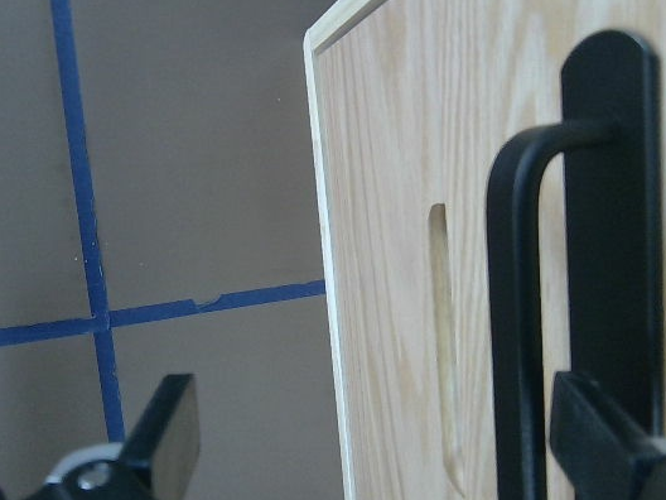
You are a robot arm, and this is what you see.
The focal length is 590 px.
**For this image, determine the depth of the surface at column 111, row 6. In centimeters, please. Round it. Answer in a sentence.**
The image puts the surface at column 111, row 6 at a depth of 33 cm.

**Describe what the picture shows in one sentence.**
A gripper's dark fingers are near a black handle on a light wooden panel with a slot in it, beside a grey-brown surface marked with crossing blue lines.

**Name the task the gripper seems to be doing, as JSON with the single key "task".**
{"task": "reaching for or grasping a handle"}

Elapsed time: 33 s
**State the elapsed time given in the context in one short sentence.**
The elapsed time is 33 seconds.

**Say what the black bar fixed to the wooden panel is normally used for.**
Gripping and pulling

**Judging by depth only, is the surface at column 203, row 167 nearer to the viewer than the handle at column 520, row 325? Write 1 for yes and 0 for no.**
0

